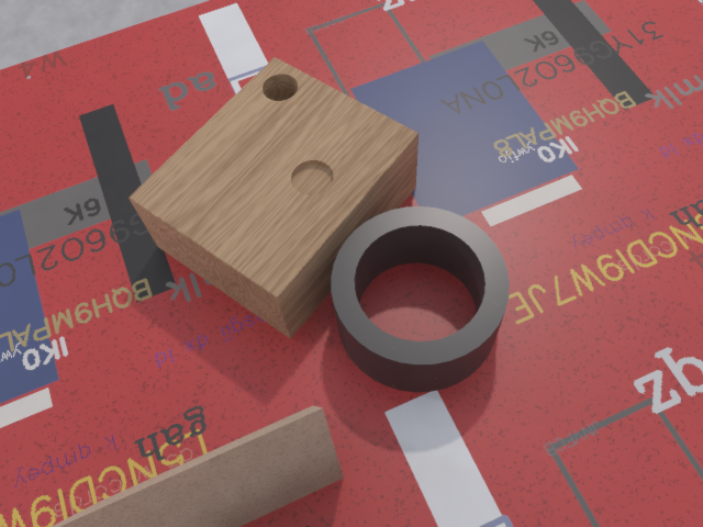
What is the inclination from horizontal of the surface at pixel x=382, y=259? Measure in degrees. approximately 90°
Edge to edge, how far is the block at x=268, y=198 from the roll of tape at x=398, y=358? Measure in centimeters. approximately 0.4 centimeters
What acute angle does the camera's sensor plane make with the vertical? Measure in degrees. approximately 61°
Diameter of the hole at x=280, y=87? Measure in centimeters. approximately 2.4 centimeters
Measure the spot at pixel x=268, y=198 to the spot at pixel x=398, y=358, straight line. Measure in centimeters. approximately 12.6 centimeters
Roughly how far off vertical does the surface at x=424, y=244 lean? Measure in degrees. approximately 0°
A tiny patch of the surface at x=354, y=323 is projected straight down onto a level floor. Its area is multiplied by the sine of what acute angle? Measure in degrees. approximately 90°
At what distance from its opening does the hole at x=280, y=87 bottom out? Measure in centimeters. approximately 2.2 centimeters
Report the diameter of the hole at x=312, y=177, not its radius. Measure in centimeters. approximately 2.6 centimeters
